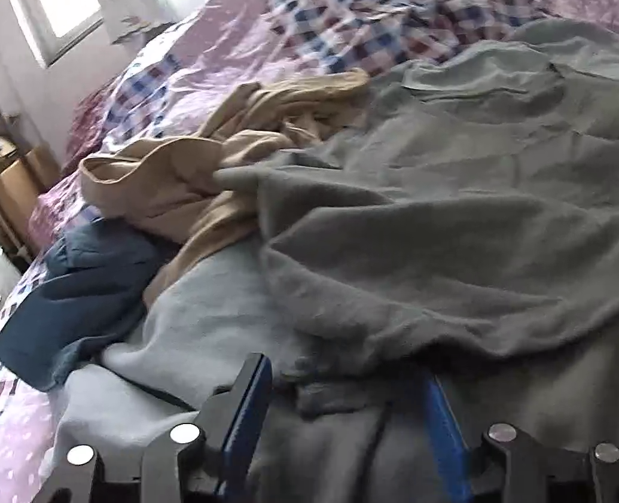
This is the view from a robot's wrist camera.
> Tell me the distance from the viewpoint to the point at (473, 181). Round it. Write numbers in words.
Twenty-one centimetres
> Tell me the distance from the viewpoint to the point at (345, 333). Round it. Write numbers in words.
Twelve centimetres
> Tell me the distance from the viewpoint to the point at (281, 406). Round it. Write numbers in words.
Twelve centimetres
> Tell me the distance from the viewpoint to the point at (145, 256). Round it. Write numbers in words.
Twenty-seven centimetres
